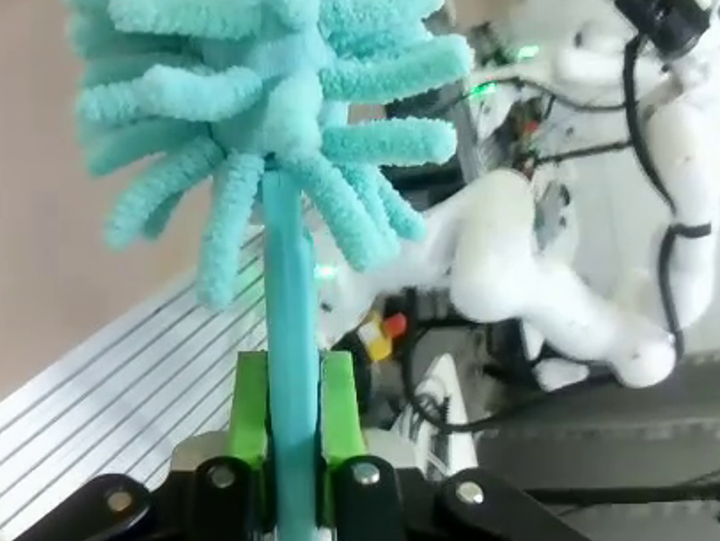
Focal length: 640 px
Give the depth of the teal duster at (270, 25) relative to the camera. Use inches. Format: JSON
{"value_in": 3.9}
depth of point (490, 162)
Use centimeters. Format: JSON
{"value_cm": 213.0}
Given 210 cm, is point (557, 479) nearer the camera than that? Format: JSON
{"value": false}
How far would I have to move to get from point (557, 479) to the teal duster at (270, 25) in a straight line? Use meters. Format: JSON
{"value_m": 3.706}
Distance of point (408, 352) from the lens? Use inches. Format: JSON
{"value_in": 47.8}
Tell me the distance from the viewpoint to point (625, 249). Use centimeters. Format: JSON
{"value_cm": 341.6}
